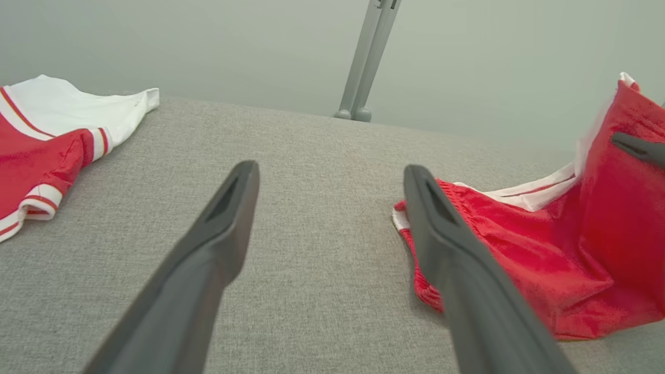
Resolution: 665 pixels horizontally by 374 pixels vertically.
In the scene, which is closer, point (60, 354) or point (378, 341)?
point (60, 354)

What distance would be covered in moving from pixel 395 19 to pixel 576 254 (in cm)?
54.6

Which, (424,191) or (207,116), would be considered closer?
(424,191)

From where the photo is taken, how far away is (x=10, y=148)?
0.25 metres

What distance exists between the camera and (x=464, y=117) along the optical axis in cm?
87.6

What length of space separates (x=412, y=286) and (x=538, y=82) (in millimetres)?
810

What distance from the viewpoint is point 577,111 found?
0.96 meters

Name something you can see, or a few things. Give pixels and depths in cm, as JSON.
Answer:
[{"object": "shorts", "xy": [513, 258], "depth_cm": 28.1}]

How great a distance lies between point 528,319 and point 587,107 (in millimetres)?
1122

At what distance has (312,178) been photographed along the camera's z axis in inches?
12.91

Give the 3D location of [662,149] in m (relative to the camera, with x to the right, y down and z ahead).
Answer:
(0.222, -0.025, 0.244)

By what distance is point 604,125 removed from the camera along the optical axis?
0.898 feet

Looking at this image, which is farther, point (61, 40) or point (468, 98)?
point (468, 98)

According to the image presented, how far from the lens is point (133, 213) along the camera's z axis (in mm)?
246

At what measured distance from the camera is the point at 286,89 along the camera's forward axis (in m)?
0.71

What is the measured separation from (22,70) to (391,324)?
2.295 ft

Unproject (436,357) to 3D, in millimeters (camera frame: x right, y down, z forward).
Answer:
(62, 102, 227)

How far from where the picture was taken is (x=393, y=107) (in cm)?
81.0
